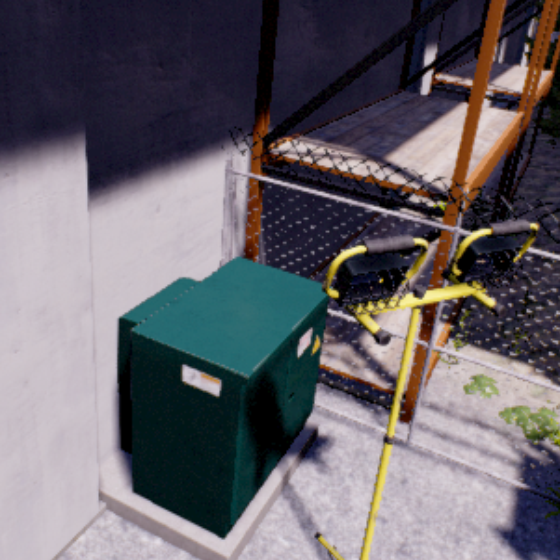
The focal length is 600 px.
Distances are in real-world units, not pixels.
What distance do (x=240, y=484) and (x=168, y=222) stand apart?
1935mm

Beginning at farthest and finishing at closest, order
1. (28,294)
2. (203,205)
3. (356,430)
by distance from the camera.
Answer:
(356,430), (203,205), (28,294)

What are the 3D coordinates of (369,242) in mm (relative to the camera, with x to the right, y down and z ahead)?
(389, -168, 2536)

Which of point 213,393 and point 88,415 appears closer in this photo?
point 213,393

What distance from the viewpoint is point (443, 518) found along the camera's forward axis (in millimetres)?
4801

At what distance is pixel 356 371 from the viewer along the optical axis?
19.6ft

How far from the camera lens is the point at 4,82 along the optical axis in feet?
8.83

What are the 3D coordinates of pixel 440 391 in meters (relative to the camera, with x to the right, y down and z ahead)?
(1.66, 1.12, 6.15)

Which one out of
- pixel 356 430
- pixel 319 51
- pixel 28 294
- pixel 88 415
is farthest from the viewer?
pixel 319 51

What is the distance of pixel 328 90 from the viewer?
4796 mm

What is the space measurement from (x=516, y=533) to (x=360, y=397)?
1.75m

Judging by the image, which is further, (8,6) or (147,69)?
(147,69)

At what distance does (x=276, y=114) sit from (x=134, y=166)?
2014 mm

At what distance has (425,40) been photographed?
8777mm

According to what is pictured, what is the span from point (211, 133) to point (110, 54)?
131cm

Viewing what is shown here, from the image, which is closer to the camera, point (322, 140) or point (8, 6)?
point (8, 6)

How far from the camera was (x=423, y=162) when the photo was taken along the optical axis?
552cm

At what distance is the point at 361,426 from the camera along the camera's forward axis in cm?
562

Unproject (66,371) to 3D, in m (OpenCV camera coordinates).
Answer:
(-1.27, 0.53, 3.74)

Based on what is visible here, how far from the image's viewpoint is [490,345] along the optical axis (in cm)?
697

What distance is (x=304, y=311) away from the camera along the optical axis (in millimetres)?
4287

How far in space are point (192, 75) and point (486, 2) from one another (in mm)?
11591

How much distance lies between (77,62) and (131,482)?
309 centimetres
